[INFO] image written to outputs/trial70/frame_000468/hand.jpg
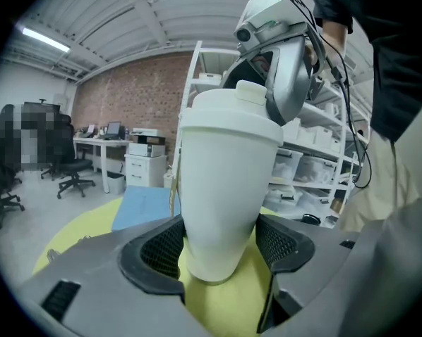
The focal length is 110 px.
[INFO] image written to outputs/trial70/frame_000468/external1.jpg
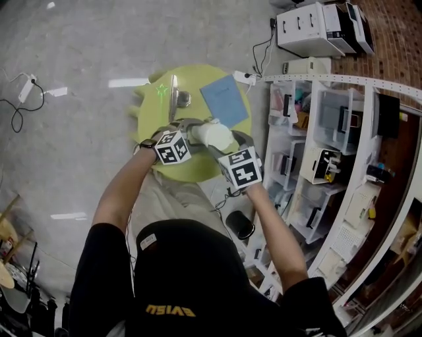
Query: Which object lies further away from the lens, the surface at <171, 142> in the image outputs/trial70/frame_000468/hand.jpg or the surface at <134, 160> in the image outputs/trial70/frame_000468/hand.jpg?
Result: The surface at <171, 142> in the image outputs/trial70/frame_000468/hand.jpg is the more distant one.
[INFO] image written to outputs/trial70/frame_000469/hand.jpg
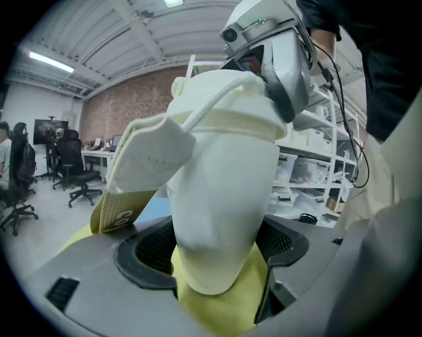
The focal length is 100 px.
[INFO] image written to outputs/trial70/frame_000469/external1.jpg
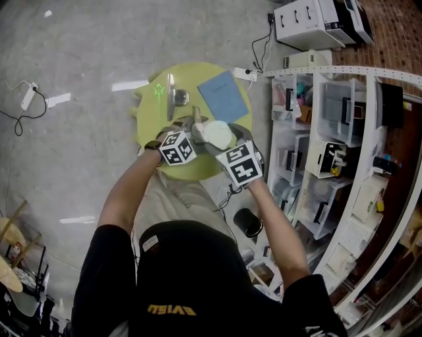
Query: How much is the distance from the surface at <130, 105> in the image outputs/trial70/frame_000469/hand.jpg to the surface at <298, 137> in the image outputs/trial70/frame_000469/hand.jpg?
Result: Straight line: 2.9 metres.
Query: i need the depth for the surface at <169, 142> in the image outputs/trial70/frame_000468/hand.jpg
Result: Estimated at 1.7 metres.
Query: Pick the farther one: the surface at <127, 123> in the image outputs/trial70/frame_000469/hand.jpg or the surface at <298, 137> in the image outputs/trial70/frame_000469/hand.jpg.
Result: The surface at <127, 123> in the image outputs/trial70/frame_000469/hand.jpg is farther.
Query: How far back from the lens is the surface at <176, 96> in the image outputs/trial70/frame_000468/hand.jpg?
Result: Roughly 1.5 metres from the viewpoint.
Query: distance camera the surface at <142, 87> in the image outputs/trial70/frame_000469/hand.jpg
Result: 1.5 metres, roughly.
